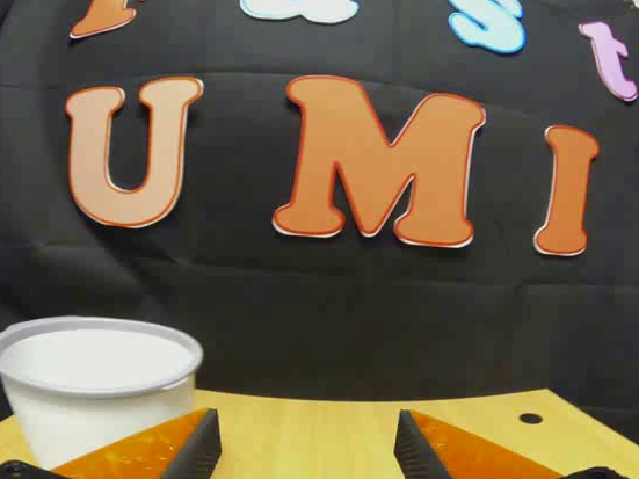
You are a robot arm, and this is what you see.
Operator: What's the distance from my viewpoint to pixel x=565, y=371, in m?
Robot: 0.697 meters
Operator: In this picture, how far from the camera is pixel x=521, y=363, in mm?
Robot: 689 millimeters
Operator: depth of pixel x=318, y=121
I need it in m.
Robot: 0.633 meters
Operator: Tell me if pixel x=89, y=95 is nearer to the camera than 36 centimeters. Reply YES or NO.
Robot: NO
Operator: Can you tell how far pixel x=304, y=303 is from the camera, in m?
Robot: 0.661 meters
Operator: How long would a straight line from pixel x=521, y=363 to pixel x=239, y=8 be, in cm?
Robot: 107.6 centimeters
